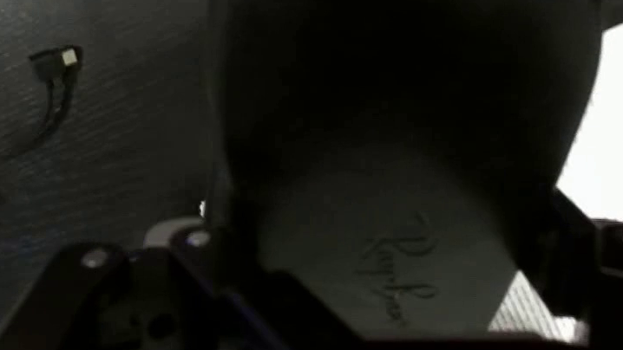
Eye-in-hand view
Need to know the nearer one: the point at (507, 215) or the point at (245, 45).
The point at (245, 45) is closest.

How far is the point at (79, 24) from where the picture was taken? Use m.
It's roughly 0.317 m from the lens.

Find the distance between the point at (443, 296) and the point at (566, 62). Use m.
Looks like 0.065 m.

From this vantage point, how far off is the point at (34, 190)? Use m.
The point at (34, 190) sits about 0.369 m away.

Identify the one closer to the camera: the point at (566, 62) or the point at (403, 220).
Going with the point at (566, 62).

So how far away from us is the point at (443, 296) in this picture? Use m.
Around 0.157 m.

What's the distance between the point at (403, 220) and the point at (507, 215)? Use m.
About 0.023 m, straight-line.

